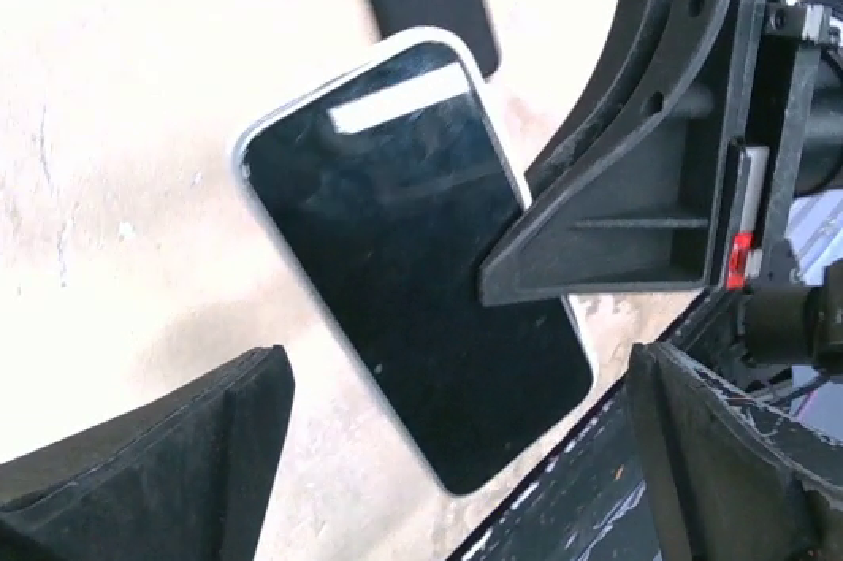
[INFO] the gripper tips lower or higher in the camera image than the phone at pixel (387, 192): lower
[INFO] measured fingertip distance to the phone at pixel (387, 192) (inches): 2.7
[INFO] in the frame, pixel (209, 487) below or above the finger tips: below
